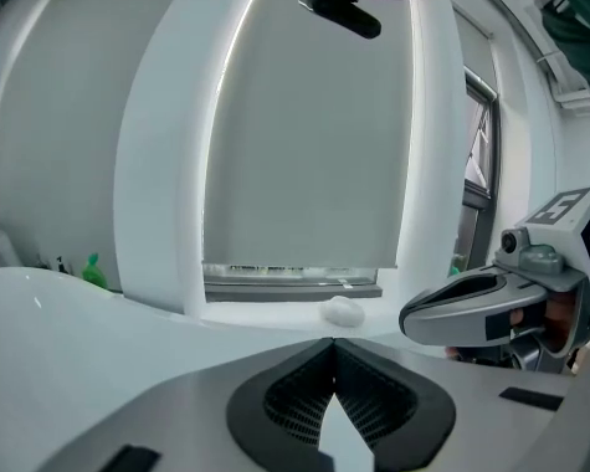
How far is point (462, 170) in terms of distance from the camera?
0.472 m

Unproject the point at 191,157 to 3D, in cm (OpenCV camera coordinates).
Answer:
(-28.9, -21.8, 48.7)

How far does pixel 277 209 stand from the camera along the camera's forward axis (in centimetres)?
62.0

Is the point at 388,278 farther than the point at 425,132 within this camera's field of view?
Yes

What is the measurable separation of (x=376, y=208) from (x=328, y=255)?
25.7 centimetres

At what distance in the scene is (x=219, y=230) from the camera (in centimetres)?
60.9

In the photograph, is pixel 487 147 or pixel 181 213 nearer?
pixel 181 213

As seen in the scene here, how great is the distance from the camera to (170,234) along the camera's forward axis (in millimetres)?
434

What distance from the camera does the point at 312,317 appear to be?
663 mm

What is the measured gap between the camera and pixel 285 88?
55.3 centimetres

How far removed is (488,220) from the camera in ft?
2.696

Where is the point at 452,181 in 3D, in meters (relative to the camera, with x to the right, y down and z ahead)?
(0.515, -0.194, 0.482)

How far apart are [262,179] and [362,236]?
40.4 centimetres

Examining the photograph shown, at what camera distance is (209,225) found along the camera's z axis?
1.978ft

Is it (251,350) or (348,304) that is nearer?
(251,350)

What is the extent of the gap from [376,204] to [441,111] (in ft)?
1.411

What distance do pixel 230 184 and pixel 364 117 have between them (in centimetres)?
52.1

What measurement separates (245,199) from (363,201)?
40.7cm

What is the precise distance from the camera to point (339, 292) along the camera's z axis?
806mm

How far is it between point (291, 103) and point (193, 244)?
54.1 centimetres

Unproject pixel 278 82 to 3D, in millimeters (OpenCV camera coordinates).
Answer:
(-72, -515, 548)
